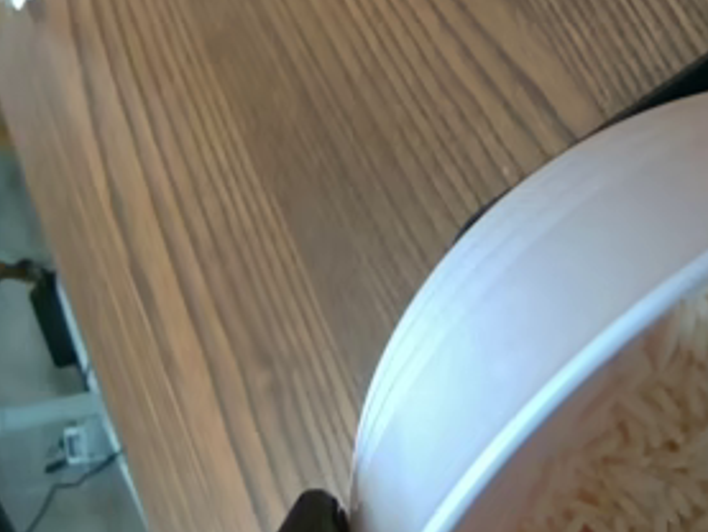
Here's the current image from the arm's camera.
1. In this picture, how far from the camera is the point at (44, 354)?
204.9 cm
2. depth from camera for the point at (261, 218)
32.7 cm
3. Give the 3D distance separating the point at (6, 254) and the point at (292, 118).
202.7 cm
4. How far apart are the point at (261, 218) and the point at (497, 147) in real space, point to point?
10.7 cm
